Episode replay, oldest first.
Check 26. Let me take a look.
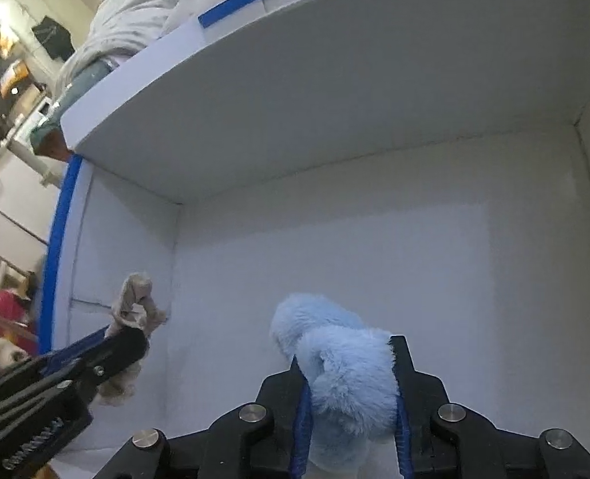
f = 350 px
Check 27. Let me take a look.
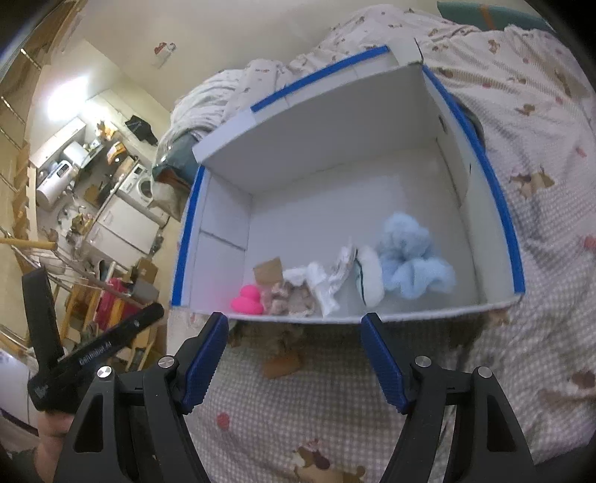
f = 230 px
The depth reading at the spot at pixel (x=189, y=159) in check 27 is 59 cm.
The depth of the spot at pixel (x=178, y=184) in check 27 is 57 cm.
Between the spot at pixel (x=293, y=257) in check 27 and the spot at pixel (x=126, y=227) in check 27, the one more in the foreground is the spot at pixel (x=293, y=257) in check 27.
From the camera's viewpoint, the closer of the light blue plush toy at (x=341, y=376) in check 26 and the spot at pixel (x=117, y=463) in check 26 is the spot at pixel (x=117, y=463) in check 26.
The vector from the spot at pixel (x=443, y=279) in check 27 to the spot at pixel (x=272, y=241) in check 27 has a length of 25 cm.
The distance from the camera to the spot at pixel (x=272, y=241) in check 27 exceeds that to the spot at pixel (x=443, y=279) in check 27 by 19 cm.
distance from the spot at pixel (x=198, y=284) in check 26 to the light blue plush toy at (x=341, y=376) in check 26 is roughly 21 cm
